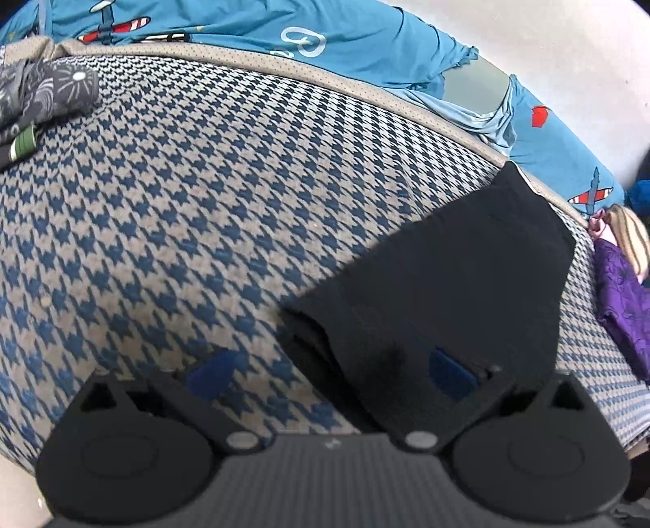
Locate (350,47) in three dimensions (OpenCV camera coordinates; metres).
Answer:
(0.030, -0.380, 0.387)

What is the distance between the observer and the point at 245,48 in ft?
1.183

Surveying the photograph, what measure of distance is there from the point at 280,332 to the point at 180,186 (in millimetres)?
147

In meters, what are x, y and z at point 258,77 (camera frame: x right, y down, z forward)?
(-0.107, -0.296, 0.362)

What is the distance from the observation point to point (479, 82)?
1.387 ft

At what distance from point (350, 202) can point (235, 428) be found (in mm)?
243

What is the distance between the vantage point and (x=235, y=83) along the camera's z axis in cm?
33.0

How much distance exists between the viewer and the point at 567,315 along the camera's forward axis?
32.2cm

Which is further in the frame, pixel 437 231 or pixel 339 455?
pixel 437 231

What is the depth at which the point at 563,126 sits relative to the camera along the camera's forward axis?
0.475 meters

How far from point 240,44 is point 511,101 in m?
0.500

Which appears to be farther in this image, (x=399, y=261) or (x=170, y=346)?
(x=399, y=261)

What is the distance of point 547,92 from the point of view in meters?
0.464

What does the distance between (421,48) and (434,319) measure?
0.459 meters

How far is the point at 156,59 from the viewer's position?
0.318 m

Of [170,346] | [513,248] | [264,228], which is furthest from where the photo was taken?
[513,248]

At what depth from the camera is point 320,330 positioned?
0.590 feet
